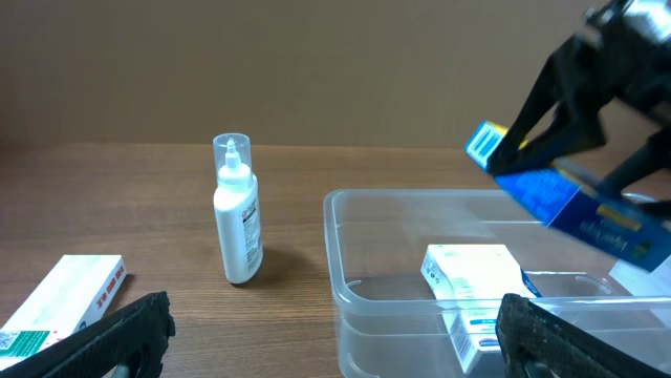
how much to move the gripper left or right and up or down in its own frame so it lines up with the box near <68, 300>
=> left by 21.6cm, down by 12.8cm
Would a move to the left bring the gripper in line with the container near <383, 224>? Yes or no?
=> no
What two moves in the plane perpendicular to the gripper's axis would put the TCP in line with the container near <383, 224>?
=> right by 4.3cm, down by 9.5cm
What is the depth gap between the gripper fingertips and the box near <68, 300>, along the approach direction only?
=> about 13.4cm
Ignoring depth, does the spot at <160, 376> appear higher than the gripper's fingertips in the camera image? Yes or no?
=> no
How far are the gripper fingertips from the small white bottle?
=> about 21.0cm
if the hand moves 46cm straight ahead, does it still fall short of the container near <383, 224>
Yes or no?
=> no
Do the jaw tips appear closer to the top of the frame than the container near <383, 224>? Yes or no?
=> no
